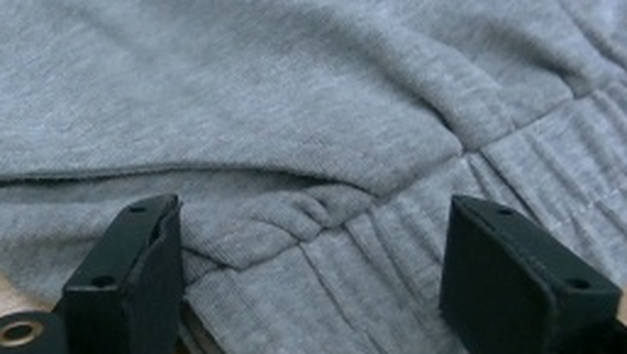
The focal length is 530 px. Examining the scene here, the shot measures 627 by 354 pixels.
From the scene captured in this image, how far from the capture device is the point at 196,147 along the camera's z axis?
110 mm

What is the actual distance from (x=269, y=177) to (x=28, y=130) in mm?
53

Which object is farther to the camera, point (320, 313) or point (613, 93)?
point (613, 93)

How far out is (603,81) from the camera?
0.15 metres

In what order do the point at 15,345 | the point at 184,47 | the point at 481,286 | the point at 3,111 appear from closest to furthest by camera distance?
the point at 15,345 → the point at 481,286 → the point at 3,111 → the point at 184,47

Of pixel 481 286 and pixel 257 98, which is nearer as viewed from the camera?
pixel 481 286

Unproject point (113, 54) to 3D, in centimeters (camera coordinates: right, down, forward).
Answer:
(-5.0, -3.0, 12.9)

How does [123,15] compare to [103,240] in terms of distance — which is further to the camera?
[123,15]

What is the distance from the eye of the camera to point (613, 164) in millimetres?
128

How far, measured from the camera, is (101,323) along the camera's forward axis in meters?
0.07

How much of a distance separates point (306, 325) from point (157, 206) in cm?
3.4

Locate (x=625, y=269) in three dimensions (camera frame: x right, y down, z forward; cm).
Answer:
(6.1, 1.9, 11.0)

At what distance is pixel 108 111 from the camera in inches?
4.61

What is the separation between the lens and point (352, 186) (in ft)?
0.36

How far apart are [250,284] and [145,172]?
0.106 ft

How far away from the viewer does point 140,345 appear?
0.07 meters

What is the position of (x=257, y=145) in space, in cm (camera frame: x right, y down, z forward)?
(-1.2, -0.7, 11.1)

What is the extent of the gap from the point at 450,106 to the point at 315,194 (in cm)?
4.0

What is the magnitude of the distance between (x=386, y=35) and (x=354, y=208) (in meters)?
0.05

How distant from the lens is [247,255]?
0.10 m

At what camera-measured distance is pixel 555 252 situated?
0.08 metres

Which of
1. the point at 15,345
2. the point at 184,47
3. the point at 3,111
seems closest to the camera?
the point at 15,345

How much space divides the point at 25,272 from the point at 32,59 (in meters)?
0.06
